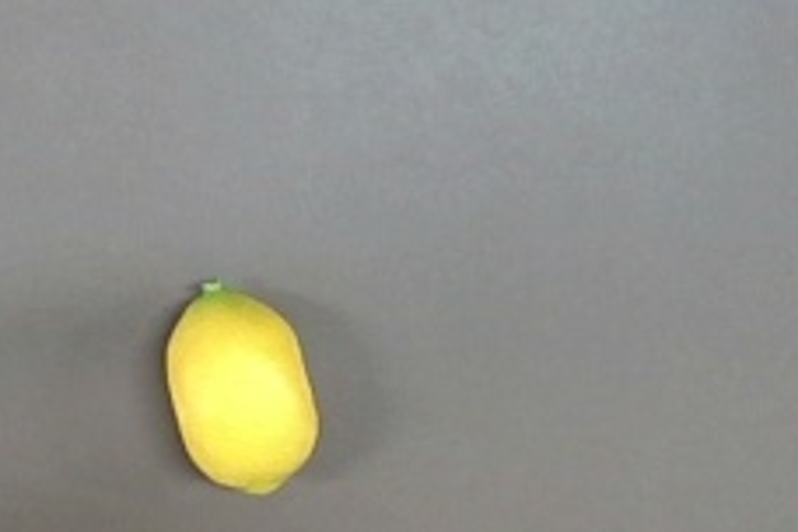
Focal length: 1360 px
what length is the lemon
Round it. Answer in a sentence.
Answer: It comes to about 0.09 metres.
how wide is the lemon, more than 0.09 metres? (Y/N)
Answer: N.
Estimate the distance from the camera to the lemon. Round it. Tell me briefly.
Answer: Around 0.55 metres.
